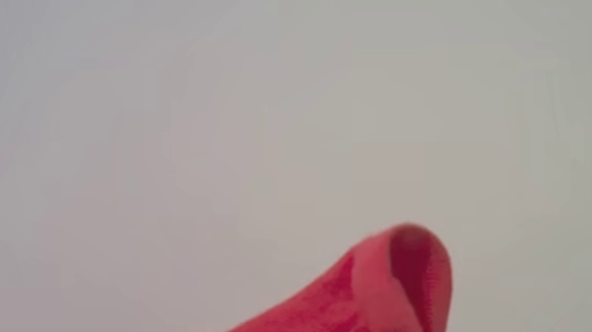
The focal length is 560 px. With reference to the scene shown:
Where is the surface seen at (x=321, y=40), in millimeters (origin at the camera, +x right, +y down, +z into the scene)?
(17, -76, 369)

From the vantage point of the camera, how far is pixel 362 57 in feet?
1.189

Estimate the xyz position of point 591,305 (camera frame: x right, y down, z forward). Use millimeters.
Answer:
(186, 87, 326)

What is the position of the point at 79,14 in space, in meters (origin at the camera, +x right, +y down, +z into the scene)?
(-0.130, -0.090, 0.402)

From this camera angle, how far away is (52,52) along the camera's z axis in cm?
40.0

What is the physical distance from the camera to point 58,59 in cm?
39.9

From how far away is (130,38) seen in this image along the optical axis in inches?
15.42

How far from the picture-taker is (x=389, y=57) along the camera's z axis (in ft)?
1.178

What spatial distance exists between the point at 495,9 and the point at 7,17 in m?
0.302

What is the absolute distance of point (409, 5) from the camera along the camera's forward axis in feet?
1.179

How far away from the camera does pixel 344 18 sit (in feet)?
1.204

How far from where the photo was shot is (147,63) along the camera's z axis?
0.388 metres

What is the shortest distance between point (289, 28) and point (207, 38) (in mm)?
50

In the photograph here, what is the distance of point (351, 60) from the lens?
36.4 cm
